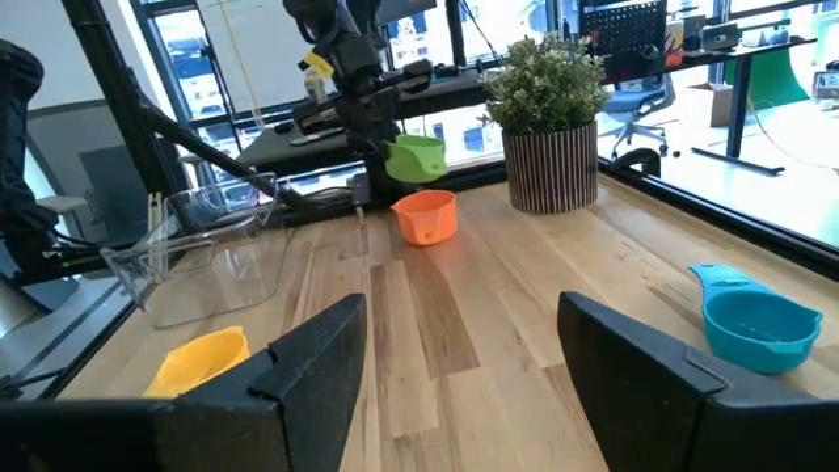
Operator: Estimate how much forward motion is left before the fingertips come level with the yellow bowl at (214, 353).
1. 0.23 m
2. 0.06 m
3. 0.12 m
4. 0.03 m
Robot: 1. 0.23 m
Operator: I'm aiming for the light blue cup at (762, 328): left or right from here?
1. right
2. left
Robot: 1. right
Operator: how far left or right do the fingers have to go to be in line with the yellow bowl at (214, 353)
1. left by 0.20 m
2. right by 0.20 m
Robot: 1. left by 0.20 m
Operator: What's the z-distance of the light blue cup at (762, 328) from the camera?
1. 0.31 m
2. 0.14 m
3. 0.68 m
Robot: 1. 0.31 m
